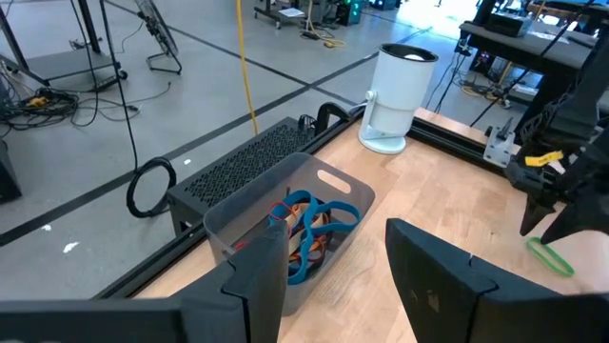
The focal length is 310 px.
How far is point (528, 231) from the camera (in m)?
0.464
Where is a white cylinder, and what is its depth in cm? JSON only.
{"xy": [406, 62], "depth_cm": 51.9}
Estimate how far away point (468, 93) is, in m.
3.382
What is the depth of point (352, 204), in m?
0.442
